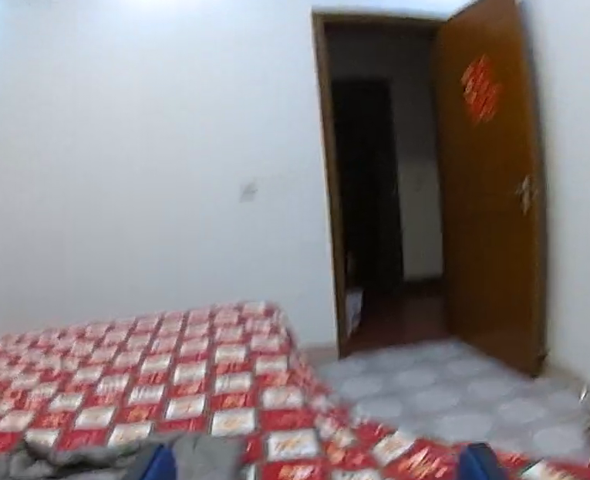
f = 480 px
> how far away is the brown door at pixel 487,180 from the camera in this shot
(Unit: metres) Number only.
2.42
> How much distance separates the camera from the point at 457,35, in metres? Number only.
2.47
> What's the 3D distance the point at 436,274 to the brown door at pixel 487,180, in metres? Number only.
2.16
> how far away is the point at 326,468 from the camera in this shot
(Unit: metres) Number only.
0.62
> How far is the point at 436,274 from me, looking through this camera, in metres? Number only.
4.45
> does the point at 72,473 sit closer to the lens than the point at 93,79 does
Yes
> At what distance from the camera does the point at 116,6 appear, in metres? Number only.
2.40
